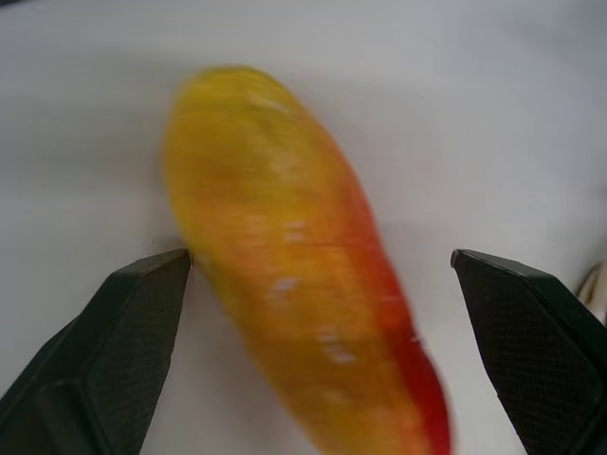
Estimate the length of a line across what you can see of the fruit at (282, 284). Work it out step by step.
Physical size ≈ 4.3 cm
Edges: (227, 312), (378, 236)
Size in the image = √((378 − 227)² + (312 − 236)²) = 169 px
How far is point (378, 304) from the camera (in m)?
0.086
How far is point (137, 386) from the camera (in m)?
0.067
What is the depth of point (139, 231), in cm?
10.1
